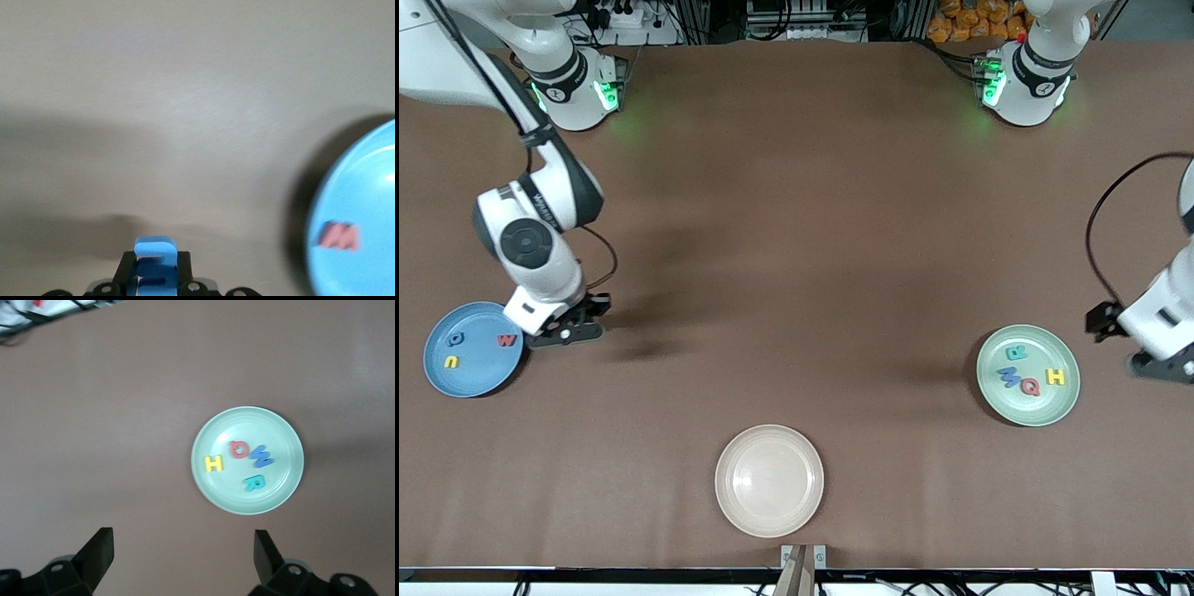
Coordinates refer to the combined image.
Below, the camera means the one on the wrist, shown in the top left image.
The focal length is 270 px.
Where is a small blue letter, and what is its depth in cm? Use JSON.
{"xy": [155, 266], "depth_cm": 14.5}
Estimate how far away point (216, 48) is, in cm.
19.1
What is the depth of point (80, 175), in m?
0.188
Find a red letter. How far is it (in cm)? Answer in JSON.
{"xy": [339, 237], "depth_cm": 22.5}
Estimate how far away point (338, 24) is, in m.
0.204
